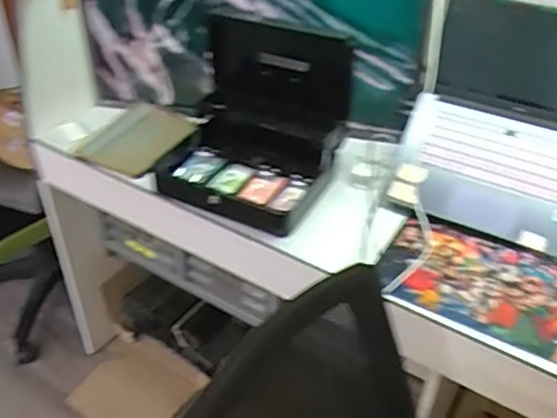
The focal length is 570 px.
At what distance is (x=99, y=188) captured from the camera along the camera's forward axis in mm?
1191

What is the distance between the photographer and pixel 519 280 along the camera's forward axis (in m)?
0.924

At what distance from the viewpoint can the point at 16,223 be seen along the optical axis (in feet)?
4.750

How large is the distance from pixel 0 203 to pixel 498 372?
1.161 metres

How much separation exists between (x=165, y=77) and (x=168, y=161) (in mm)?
282

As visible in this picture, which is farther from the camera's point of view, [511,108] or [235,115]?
[235,115]

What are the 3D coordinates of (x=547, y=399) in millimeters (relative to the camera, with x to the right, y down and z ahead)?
(411, 290, 869)

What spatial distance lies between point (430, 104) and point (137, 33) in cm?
64.0

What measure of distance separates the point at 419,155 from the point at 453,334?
1.111 ft

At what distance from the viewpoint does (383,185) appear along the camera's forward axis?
41.96 inches

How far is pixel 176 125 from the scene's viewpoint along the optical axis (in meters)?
1.164

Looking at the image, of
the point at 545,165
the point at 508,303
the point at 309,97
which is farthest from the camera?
the point at 309,97

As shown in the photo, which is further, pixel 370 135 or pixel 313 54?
pixel 370 135

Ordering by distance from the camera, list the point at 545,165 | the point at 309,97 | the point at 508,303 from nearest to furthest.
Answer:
the point at 508,303, the point at 545,165, the point at 309,97

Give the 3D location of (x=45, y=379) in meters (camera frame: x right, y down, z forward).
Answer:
(-0.634, 0.464, 1.555)

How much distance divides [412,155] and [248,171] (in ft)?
1.040

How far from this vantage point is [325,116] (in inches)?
46.10

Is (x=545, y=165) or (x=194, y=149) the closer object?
(x=545, y=165)

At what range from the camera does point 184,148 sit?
1.121m

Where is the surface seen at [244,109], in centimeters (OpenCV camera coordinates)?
(-7.0, -20.2, 116.0)

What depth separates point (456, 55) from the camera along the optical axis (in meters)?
1.116

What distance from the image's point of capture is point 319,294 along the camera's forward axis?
0.595 m

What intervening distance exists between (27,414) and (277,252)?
889 millimetres
